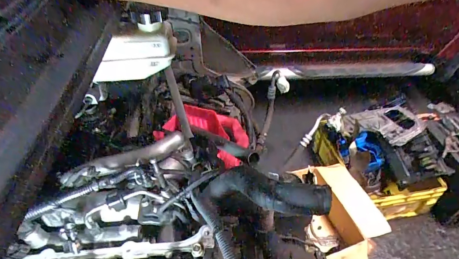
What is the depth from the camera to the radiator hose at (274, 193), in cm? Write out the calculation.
Opposite edges: (209, 181), (331, 203)
Physical span across the line of sight ≈ 19.3 cm
Apparent span = √((331 - 209)² + (203 - 181)²) = 124 px
Focal length ≈ 290 px
Distance from the camera = focal length × physical span / apparent span = 290 × 19.3 / 124 = 45.1 cm
